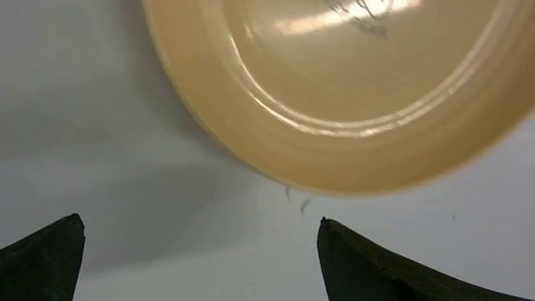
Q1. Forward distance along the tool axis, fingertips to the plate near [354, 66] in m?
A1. 0.07

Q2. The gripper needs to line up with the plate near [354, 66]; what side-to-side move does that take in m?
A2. right by 0.07

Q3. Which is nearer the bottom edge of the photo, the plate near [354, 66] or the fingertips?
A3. the fingertips

